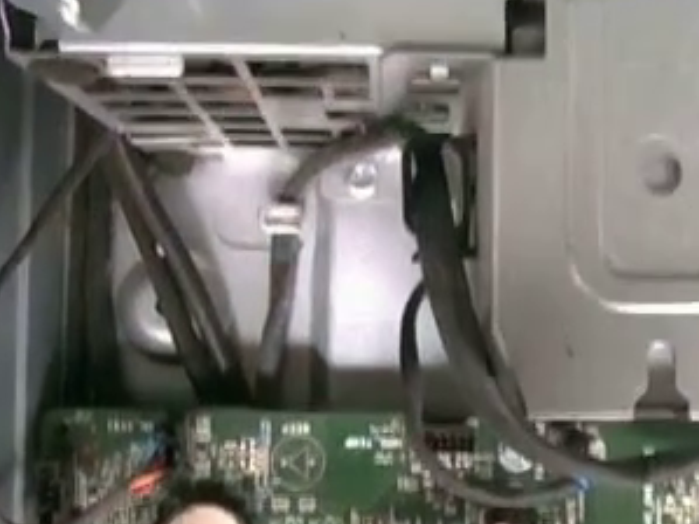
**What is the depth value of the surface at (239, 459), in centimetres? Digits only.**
21.4

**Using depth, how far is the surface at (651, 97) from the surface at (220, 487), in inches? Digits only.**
5.2

